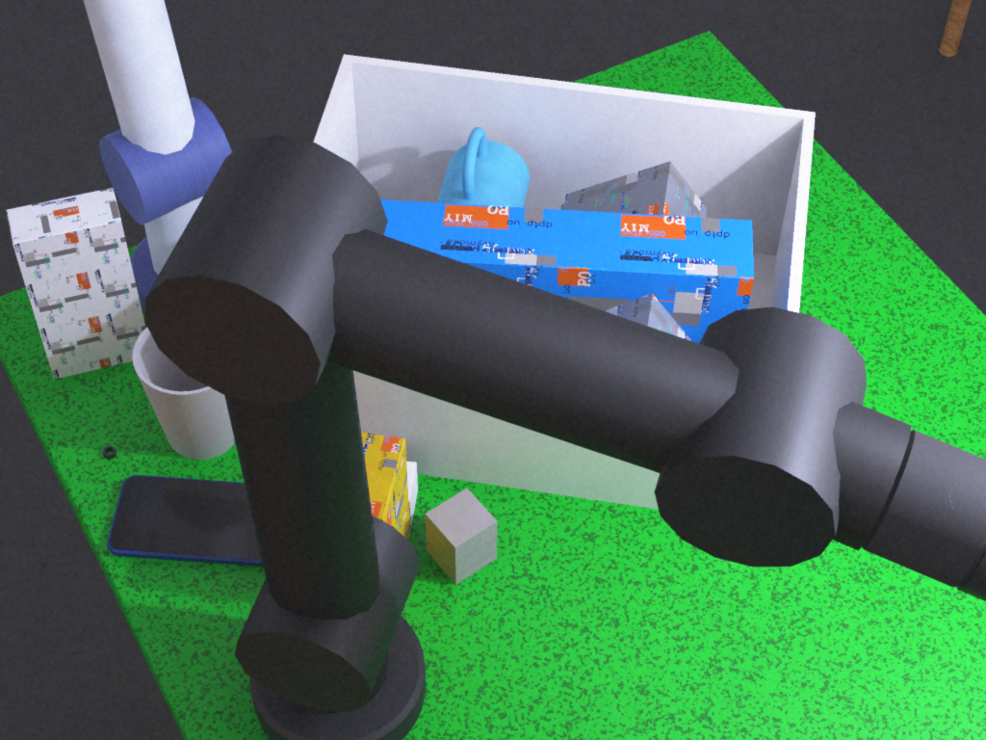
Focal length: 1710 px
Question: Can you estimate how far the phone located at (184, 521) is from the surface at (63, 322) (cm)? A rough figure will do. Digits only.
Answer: 20

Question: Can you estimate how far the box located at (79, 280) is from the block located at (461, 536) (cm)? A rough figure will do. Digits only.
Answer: 37

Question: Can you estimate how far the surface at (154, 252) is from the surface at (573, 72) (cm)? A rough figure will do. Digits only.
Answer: 139

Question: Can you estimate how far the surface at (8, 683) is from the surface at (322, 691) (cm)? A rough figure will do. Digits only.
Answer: 100

